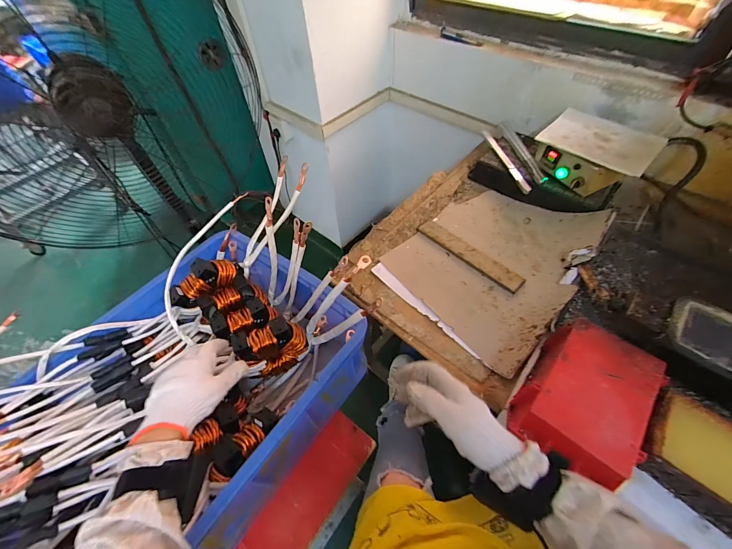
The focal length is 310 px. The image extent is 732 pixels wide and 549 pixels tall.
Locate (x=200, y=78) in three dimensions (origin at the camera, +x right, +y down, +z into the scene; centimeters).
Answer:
(-75.4, -89.4, 140.9)

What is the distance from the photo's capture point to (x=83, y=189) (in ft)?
7.013

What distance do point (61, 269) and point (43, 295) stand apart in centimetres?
18.3

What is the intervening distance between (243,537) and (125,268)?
189.3cm

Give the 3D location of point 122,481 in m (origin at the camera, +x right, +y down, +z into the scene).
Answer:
(-0.244, 0.208, 0.310)

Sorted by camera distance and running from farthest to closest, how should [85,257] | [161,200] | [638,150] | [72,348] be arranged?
[85,257]
[161,200]
[638,150]
[72,348]

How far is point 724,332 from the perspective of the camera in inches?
20.33

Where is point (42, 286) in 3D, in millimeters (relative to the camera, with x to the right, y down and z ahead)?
(-2029, 77, 1942)

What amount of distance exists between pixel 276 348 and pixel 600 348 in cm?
56.3

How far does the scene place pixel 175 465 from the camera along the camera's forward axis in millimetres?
336

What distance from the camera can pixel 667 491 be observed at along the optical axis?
0.484m

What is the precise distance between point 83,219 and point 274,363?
2.471m

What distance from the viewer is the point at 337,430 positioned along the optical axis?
2.057 ft

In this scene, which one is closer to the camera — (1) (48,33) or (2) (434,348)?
(2) (434,348)

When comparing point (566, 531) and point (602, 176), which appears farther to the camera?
point (602, 176)

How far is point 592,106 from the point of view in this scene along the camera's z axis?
35.89 inches

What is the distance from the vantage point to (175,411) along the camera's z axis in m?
0.361

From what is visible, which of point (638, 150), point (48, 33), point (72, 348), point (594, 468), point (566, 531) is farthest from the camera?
point (48, 33)

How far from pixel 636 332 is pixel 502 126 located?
0.776 metres

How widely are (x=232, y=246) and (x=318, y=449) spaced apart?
1.558 ft

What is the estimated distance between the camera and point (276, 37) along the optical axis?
103.0 cm

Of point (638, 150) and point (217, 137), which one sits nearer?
point (638, 150)

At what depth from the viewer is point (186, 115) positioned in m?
1.503
